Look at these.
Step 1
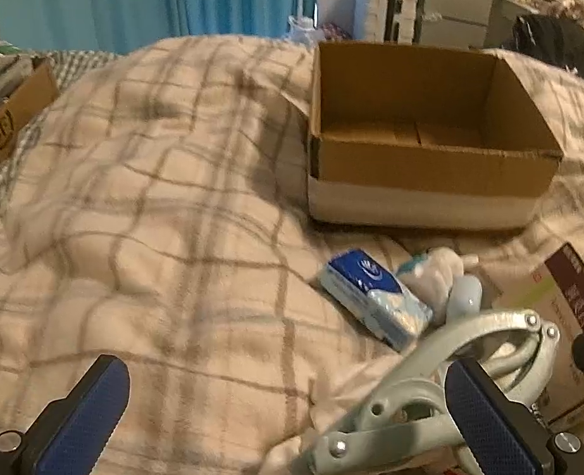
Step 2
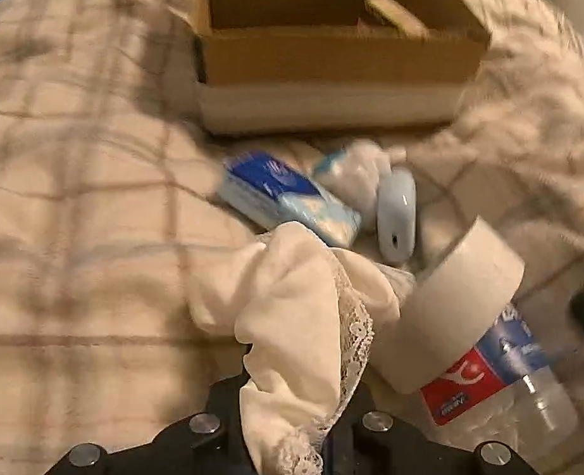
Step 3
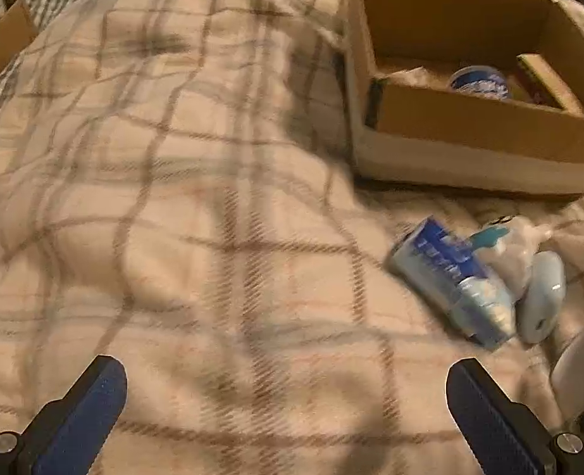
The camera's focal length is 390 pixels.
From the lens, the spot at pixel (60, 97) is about 10.9 in away.
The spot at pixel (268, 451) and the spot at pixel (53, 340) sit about 3.8 in from each other.
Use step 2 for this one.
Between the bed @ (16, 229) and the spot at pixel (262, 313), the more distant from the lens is the bed @ (16, 229).
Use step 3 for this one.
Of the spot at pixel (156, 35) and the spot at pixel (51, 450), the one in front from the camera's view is the spot at pixel (51, 450).
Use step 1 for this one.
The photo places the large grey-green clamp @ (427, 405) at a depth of 4.5 in.
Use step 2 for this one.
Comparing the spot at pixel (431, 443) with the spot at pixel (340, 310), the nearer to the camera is the spot at pixel (431, 443).
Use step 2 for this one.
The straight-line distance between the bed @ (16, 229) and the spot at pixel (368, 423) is 6.2 in.
